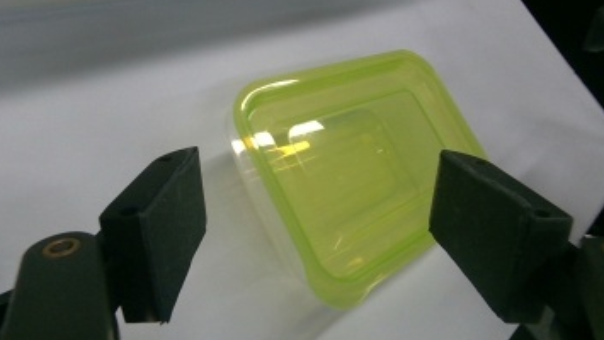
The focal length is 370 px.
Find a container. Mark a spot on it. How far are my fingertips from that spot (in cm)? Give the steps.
Where the fingertips would meet: at (310, 167), depth ≈ 10.8 cm
Container: at (346, 126), depth ≈ 26.1 cm
Forward = object depth - fingertip depth = 26.1 - 10.8 = 15.3 cm
Right of the fingertips ≈ 3.2 cm
Down from the fingertips ≈ -3.6 cm
Straight-line distance = sqrt(forward^2 + right^2 + down^2) = sqrt(15.3^2 + 3.2^2 + (-3.6)^2) = 16.0 cm
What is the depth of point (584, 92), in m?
0.45
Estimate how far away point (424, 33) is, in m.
0.35
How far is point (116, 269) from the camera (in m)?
0.07
